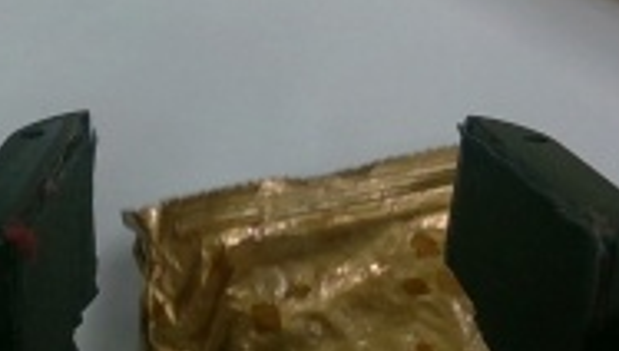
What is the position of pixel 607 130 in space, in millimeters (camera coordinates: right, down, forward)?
(82, -13, 212)

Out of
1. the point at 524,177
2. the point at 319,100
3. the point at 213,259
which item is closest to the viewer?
the point at 524,177

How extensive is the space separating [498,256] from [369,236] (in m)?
0.056

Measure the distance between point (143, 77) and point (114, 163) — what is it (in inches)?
1.11

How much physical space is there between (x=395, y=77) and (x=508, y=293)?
120 millimetres

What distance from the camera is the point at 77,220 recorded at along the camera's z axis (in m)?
0.086

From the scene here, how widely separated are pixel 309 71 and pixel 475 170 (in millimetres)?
105

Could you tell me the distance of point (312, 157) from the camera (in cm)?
18.3

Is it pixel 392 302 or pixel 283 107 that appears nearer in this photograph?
pixel 392 302

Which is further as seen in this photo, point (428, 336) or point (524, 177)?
point (428, 336)

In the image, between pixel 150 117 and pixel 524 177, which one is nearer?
pixel 524 177

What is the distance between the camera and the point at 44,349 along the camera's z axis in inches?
2.97

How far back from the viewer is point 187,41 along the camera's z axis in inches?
7.63

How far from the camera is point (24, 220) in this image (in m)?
0.070

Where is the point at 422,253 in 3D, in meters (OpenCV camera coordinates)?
(0.022, 0.015, 0.149)

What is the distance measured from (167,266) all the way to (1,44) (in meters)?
0.089

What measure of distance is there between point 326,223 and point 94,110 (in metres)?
0.068

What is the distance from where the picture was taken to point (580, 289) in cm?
7.9

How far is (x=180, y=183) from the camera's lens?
16.9cm

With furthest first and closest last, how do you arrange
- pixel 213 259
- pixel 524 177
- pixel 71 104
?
pixel 71 104 > pixel 213 259 > pixel 524 177

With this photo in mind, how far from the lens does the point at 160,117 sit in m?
0.178

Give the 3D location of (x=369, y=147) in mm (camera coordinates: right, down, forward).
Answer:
(15, -7, 189)

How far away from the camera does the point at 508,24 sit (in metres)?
0.228
